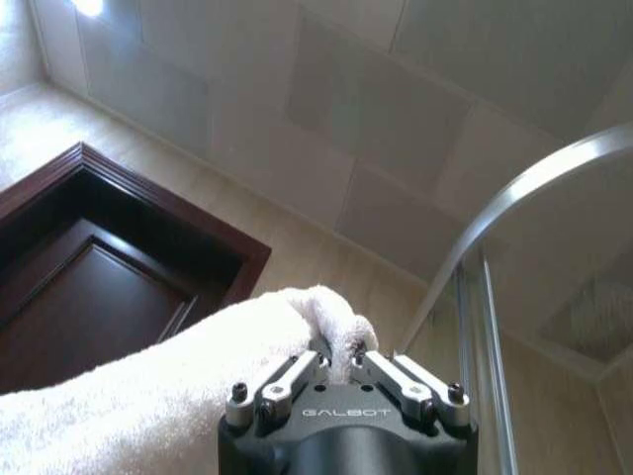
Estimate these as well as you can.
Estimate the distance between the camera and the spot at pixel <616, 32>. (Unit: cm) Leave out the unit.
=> 82.4
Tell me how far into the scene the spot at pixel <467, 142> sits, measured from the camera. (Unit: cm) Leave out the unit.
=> 104.5
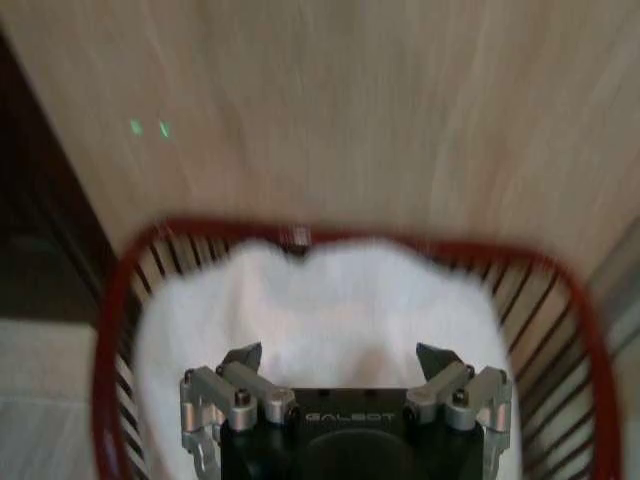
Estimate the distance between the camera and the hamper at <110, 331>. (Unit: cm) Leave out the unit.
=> 26.0
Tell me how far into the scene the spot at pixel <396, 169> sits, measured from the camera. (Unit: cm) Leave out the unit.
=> 27.0
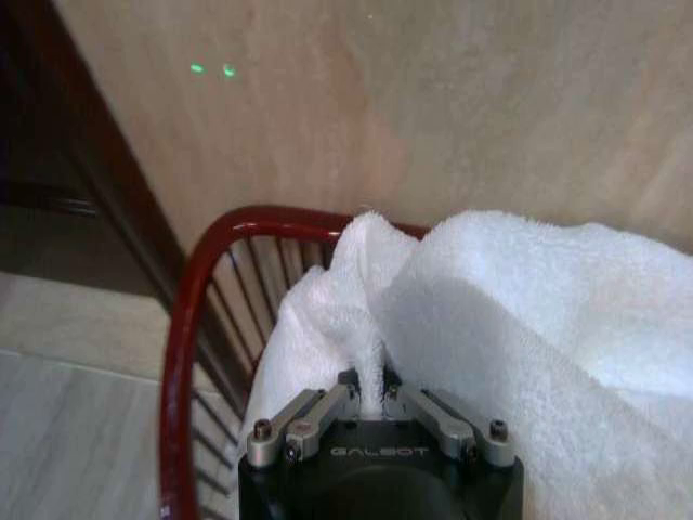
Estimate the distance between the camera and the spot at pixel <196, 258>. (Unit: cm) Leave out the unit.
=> 26.1
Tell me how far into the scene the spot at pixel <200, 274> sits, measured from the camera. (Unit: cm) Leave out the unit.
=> 26.0
